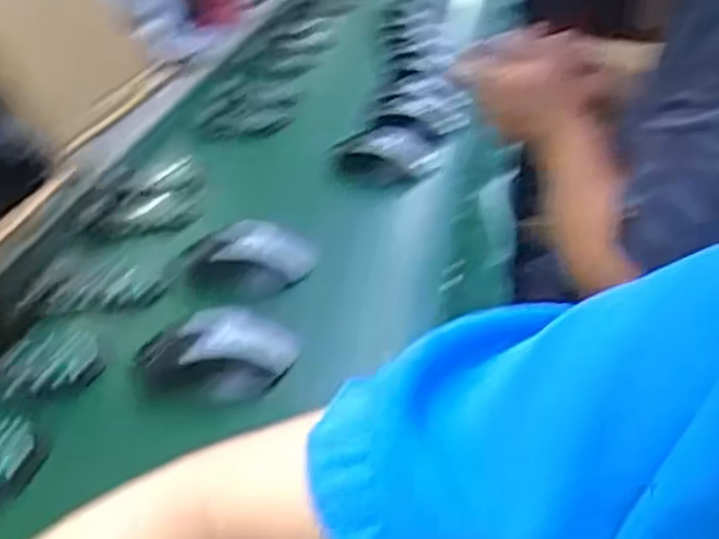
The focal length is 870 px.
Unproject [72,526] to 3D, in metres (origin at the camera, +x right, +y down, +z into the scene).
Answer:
(-0.098, 0.088, 0.300)

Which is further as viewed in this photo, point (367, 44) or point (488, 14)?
point (488, 14)

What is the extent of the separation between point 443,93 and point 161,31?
0.56m

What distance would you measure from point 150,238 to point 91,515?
0.59 meters

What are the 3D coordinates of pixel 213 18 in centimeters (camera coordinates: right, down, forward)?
(-26.3, -45.3, 158.3)

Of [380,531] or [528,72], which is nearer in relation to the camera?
[380,531]

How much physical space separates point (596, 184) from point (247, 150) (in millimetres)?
517

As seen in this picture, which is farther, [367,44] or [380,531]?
[367,44]

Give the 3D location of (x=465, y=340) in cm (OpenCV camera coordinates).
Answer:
(3.7, 2.5, 30.4)

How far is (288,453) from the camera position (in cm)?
32.5

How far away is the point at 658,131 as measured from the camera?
673mm

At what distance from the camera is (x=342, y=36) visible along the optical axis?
156.0 centimetres

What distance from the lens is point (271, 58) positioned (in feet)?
4.63

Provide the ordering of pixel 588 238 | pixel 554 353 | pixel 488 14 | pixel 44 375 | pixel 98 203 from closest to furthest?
1. pixel 554 353
2. pixel 44 375
3. pixel 588 238
4. pixel 98 203
5. pixel 488 14

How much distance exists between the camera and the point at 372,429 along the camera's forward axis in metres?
0.29

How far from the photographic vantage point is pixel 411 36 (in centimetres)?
149.6

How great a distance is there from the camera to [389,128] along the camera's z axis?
105.9cm

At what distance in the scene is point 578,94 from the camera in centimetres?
98.4

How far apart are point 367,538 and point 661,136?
0.49 m

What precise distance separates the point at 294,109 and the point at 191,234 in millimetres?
361

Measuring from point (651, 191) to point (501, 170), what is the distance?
0.35 metres

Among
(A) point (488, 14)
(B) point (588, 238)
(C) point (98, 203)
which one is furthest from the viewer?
(A) point (488, 14)

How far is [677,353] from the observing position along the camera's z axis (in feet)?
0.83
